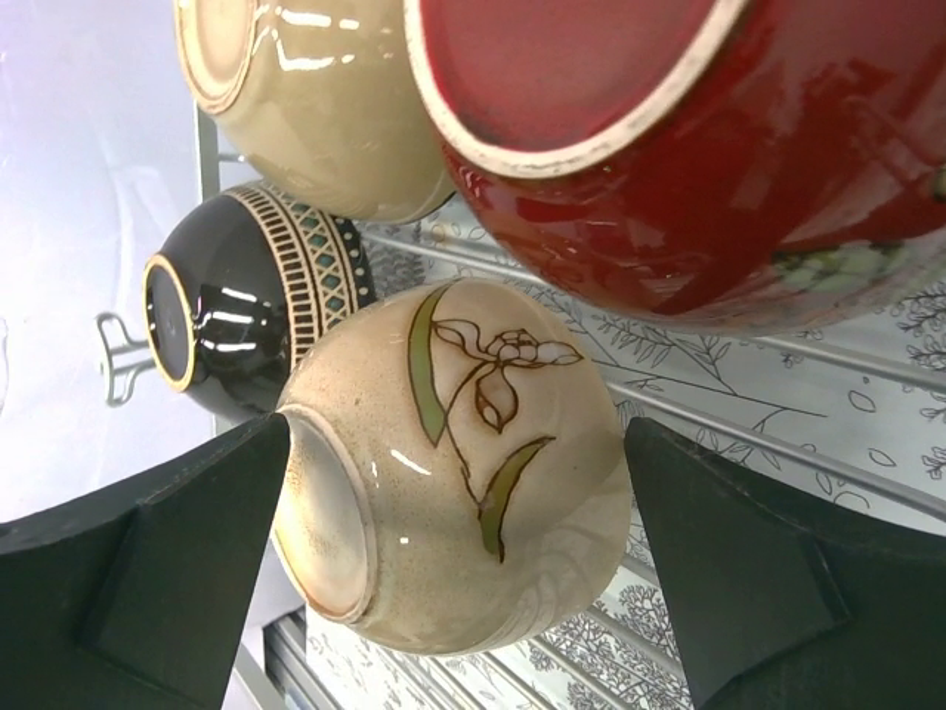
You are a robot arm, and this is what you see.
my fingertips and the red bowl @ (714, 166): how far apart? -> 9.6 cm
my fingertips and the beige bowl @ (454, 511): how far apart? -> 2.8 cm
